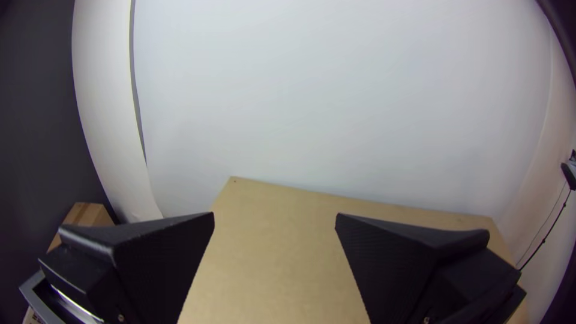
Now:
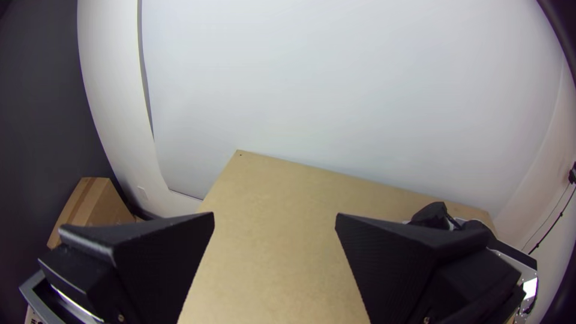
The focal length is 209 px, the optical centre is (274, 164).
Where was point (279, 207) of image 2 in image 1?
[276, 232]
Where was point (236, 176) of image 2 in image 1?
[230, 202]
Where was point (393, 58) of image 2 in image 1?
[387, 72]
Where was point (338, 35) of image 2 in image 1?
[330, 51]
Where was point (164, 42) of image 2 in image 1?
[155, 63]
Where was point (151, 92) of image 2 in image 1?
[143, 115]
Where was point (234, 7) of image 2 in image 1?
[225, 27]
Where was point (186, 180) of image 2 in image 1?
[180, 206]
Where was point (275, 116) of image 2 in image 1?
[269, 138]
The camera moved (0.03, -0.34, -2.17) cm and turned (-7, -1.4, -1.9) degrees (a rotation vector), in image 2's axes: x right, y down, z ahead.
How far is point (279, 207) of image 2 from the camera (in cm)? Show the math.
Match in image 1: (276, 232)
Lens distortion: small
Without the rotation = (276, 232) rotated by (7, 1.4, 1.9) degrees = (279, 205)
Shift in y = 205 - 207 = -2 px, too small to triangulate
Depth ≈ 54.7 cm
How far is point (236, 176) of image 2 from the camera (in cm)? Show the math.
Match in image 1: (230, 202)
Lens distortion: small
Without the rotation = (230, 202) rotated by (7, 1.4, 1.9) degrees = (235, 175)
Shift in x = 235 - 236 = -1 px, too small to triangulate
Depth ≈ 61.9 cm
